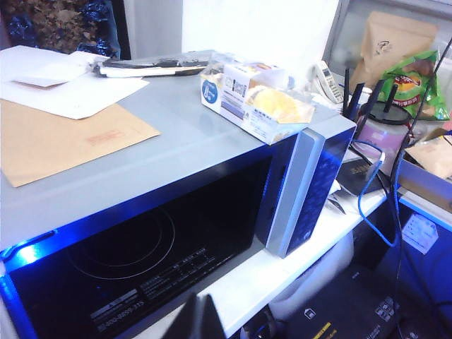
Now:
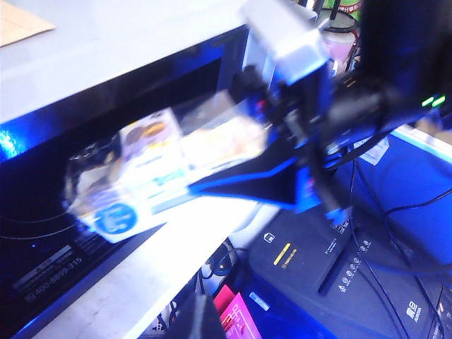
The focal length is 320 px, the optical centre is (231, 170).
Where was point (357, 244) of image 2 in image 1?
[401, 335]
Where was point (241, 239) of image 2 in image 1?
[281, 310]
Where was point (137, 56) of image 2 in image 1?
[211, 158]
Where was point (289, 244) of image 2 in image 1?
[329, 323]
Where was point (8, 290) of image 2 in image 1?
[87, 319]
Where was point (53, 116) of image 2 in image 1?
[153, 198]
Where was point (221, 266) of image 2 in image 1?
[259, 336]
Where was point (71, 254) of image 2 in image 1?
[136, 297]
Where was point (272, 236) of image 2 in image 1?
[313, 313]
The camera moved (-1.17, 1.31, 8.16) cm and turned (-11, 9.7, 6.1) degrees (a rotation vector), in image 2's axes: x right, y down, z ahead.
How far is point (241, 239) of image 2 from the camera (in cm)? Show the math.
Match in image 1: (281, 310)
Lens distortion: small
With the camera's turn undone = (281, 310) rotated by (11, -9.7, -6.1) degrees = (235, 237)
Parallax in x = 235 - 241 = -6 px, too small to triangulate
Estimated depth ≈ 74.4 cm
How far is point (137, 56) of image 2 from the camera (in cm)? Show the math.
Match in image 1: (211, 158)
Lens distortion: small
With the camera's turn undone = (211, 158) rotated by (11, -9.7, -6.1) degrees = (150, 99)
Parallax in y = 99 - 56 = 43 px
Pixels from centre = 99 - 170 = -71 px
Depth = (focal length * move down - pixels from centre * move ahead) / parallax = (320 * 1.31 - (-71) * 8.16) / 43 = (419.2 - (-579.36)) / 43 = 998.56 / 43 = 23.2 cm
